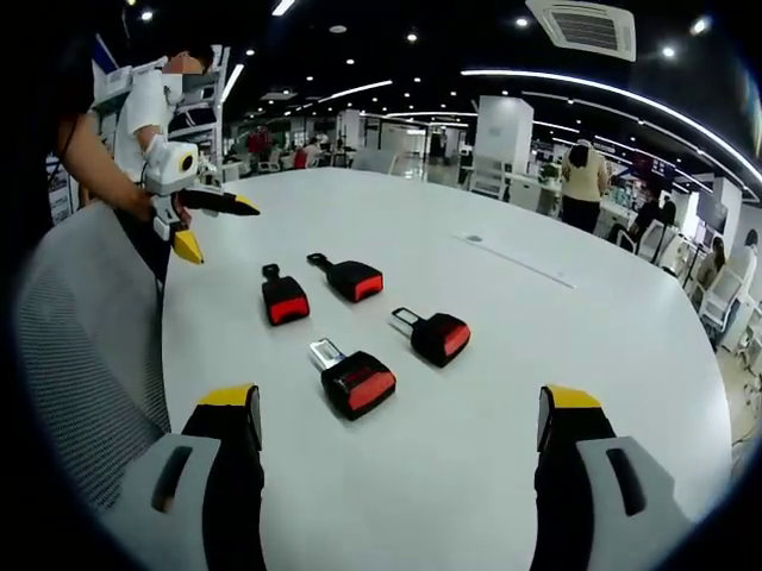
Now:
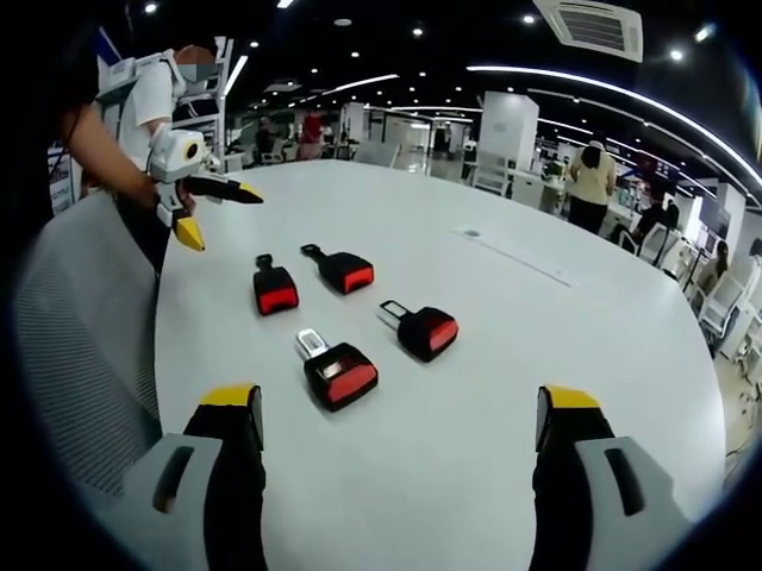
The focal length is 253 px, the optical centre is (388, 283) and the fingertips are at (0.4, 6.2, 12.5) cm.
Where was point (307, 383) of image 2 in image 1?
[325, 393]
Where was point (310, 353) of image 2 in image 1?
[325, 364]
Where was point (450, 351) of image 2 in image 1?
[463, 356]
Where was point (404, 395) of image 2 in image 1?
[421, 401]
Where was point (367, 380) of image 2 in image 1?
[385, 387]
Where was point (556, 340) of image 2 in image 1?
[561, 342]
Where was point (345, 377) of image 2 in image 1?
[365, 386]
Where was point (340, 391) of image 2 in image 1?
[360, 399]
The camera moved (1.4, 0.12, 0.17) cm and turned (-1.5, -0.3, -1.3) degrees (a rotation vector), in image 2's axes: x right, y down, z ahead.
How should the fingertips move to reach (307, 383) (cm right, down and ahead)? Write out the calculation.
Same point in image 1: (325, 393)
Lens distortion: small
Without the rotation = (325, 393) rotated by (1.5, 0.3, 1.3) degrees = (325, 384)
Shift in x = 325 - 307 = 18 px
Pixels from centre = 325 - 388 = -63 px
Depth = (focal length × move right - pixels from centre × move ahead) / shift = (253 × 1.4 - (-63) × 0.17) / 18 = (354.2 - (-10.71)) / 18 = 364.91 / 18 = 20.3 cm
Right of the camera ≈ -7.1 cm
Down from the camera ≈ 8.9 cm
From the fingertips = (right, down, depth) - fingertips = (-7.1, 8.9, 20.3) - (0.4, 6.2, 12.5) = (-7.5, 2.7, 7.8) cm
Between the fingers? no
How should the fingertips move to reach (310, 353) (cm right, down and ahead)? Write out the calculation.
Same point in image 1: (325, 364)
Lens distortion: too large to triangulate
Depth by eye ≈ 23.2 cm
Right of the camera ≈ -7.7 cm
Down from the camera ≈ 6.9 cm
From the fingertips = (right, down, depth) - fingertips = (-7.7, 6.9, 23.2) - (0.4, 6.2, 12.5) = (-8.1, 0.7, 10.7) cm
Between the fingers? no
